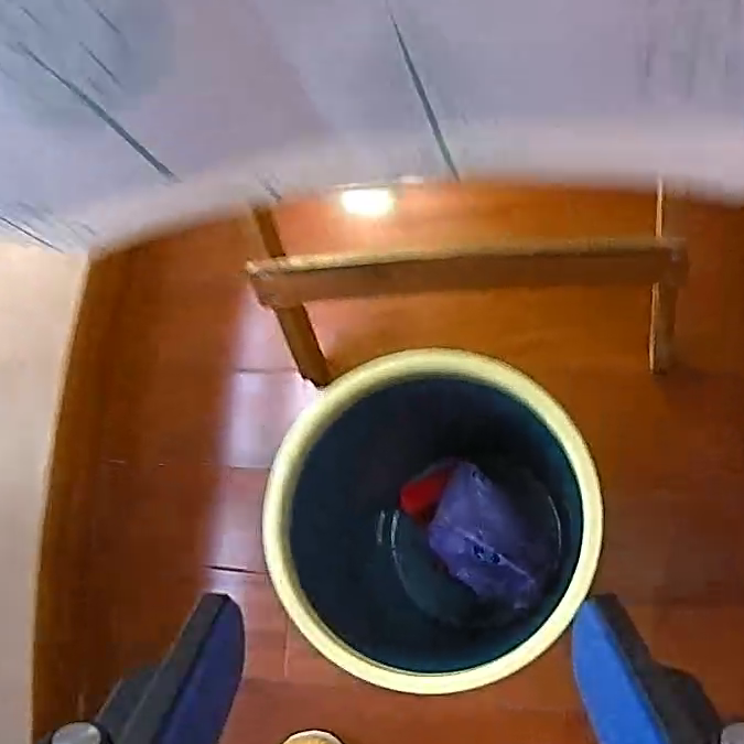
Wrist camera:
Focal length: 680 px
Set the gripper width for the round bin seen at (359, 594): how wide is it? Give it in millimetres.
The round bin seen at (359, 594) has a width of 238mm.
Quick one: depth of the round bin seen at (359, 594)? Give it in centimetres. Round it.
Along the camera's viewing axis, the round bin seen at (359, 594) is 58cm out.
